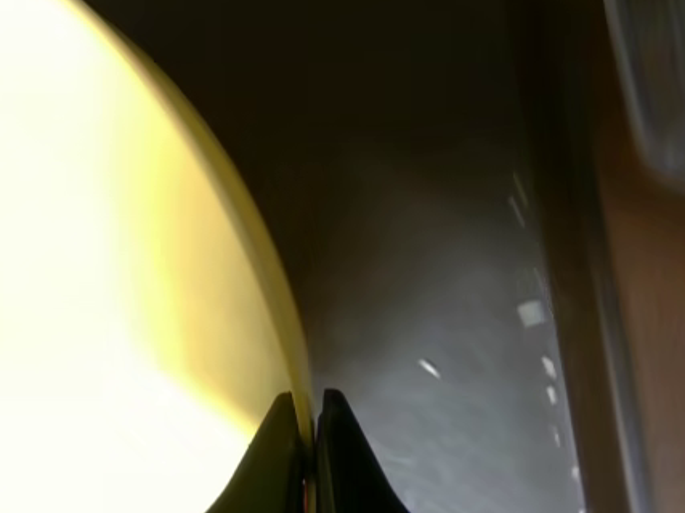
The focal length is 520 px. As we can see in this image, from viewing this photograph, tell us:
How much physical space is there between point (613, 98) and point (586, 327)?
6.4 centimetres

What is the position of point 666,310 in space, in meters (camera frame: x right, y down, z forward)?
(0.088, 0.015, 0.149)

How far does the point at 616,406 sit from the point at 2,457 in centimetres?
18.4

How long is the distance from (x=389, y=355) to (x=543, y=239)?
5.8 cm

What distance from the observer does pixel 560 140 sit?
15.0 centimetres

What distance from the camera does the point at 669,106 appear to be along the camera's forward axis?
0.464ft

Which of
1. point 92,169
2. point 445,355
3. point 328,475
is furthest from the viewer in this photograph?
point 445,355

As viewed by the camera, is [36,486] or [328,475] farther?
[36,486]

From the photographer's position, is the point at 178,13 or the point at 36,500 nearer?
the point at 36,500

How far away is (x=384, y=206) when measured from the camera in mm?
165

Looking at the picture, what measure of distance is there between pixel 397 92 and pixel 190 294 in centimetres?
8.6

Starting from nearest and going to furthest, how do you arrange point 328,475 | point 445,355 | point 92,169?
point 328,475, point 92,169, point 445,355

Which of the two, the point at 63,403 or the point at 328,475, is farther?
the point at 63,403

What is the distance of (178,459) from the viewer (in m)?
0.14

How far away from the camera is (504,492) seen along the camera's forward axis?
0.544ft

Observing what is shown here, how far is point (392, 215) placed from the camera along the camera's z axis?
0.16 metres

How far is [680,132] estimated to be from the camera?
0.14 metres

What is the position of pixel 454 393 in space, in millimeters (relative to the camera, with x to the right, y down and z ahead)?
(35, 43, 166)

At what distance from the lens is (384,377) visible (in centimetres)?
17.1

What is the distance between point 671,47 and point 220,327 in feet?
0.46

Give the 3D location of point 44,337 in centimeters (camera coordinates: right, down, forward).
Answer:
(-9.1, 2.5, 15.1)

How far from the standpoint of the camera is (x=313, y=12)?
16.3cm

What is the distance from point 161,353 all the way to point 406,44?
0.12 meters
